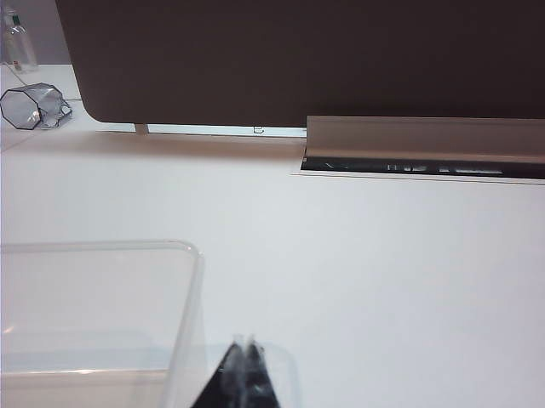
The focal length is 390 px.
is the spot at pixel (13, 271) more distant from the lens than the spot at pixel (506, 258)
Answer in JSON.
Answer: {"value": false}
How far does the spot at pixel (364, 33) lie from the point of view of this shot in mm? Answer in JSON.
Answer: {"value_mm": 560}
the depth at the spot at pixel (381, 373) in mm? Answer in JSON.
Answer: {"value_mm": 269}
